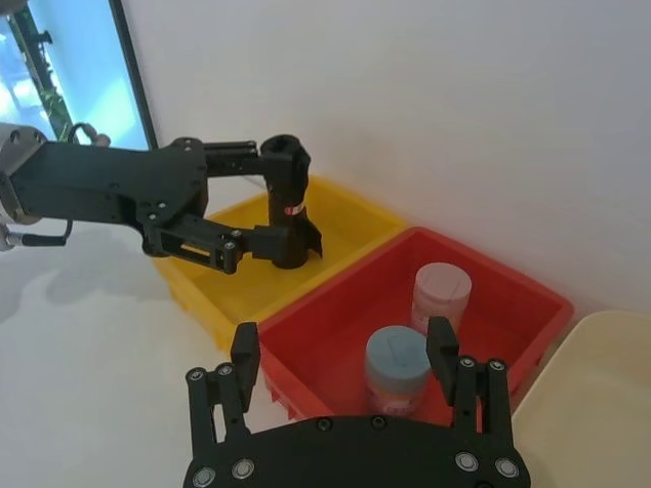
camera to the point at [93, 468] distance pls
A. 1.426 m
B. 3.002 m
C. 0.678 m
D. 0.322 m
D
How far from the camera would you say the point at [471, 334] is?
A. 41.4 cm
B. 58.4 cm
A
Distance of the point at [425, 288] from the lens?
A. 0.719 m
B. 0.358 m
B
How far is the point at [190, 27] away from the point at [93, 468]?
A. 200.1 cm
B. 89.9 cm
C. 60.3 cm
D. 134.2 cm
C
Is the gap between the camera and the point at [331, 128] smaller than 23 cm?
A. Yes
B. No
B
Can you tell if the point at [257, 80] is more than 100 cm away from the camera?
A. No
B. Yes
A
